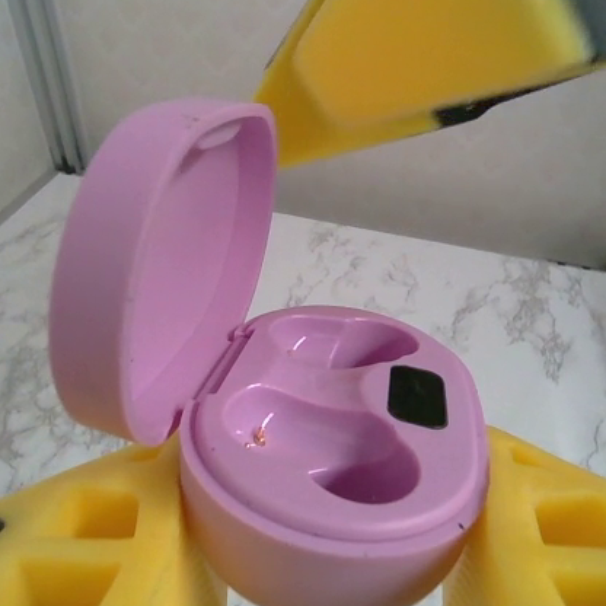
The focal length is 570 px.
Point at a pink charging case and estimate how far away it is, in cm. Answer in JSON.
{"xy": [334, 439], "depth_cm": 7.6}
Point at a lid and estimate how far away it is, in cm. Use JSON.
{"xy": [155, 169], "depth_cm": 5.7}
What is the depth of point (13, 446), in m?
0.433
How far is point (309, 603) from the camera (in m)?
0.067
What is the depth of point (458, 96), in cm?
8.1
